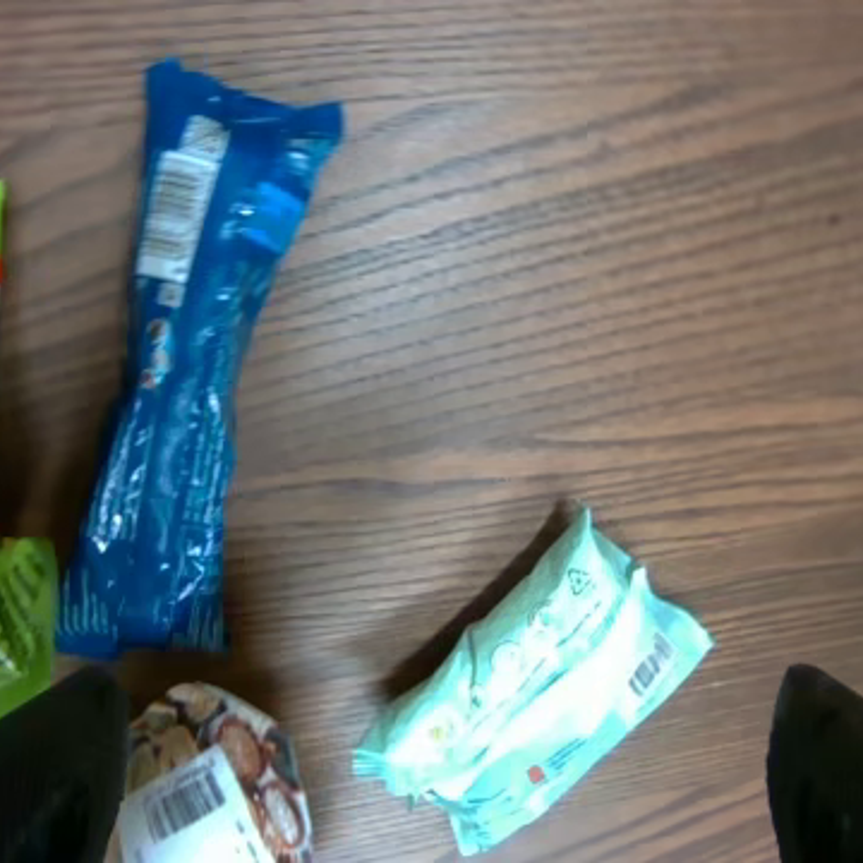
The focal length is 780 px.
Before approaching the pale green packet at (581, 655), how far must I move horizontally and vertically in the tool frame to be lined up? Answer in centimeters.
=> Right by 5.1cm and down by 11.8cm
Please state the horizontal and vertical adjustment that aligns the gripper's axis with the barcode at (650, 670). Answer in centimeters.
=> Right by 8.0cm and down by 13.2cm
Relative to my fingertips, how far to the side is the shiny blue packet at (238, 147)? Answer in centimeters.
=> Left by 5.8cm
